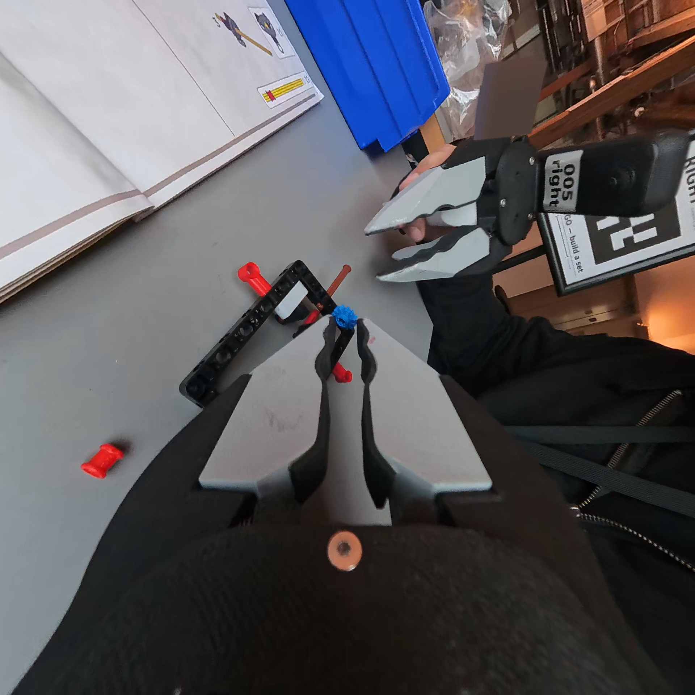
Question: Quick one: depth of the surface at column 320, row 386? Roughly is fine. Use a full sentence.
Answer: The distance between the lens and the surface at column 320, row 386 is 9 cm.

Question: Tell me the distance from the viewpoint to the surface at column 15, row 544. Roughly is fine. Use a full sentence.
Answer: From where the picture was taken, the surface at column 15, row 544 is about 8 cm away.

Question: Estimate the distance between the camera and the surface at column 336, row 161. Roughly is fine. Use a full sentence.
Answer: The z-distance from the camera to the surface at column 336, row 161 is 29 cm.

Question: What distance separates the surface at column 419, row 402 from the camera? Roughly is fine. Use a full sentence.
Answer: The distance between the lens and the surface at column 419, row 402 is 8 cm.

